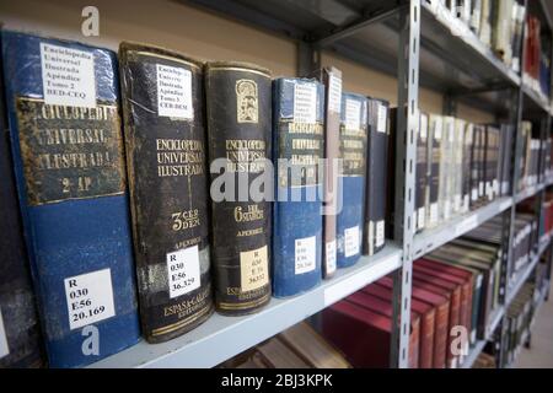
### Longest side of the black book near [166, 188] — how long in inches?
10.0 inches

### Estimate the black book near [166, 188]'s real width, not how big it looks in the image. (Unit: inches)
2.6 inches

### Roughly how long would you say the dark blue bound book near [298, 186] is in inches?
9.3 inches

